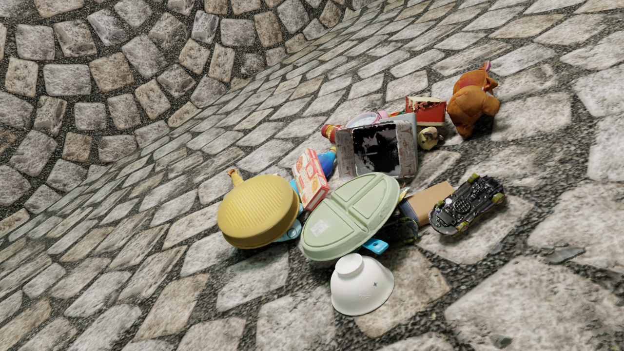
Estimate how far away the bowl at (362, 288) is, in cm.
77.4
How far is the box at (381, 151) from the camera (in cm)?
102.8
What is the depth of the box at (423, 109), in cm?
114.5
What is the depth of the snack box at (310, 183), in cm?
107.4
